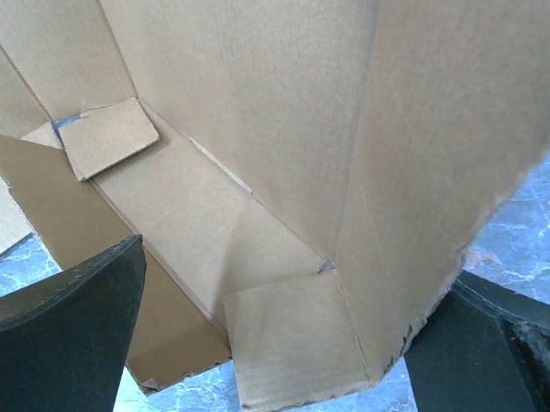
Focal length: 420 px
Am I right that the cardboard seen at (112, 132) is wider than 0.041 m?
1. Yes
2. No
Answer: 1.
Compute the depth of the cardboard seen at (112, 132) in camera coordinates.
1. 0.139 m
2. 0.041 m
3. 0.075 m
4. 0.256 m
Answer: 4.
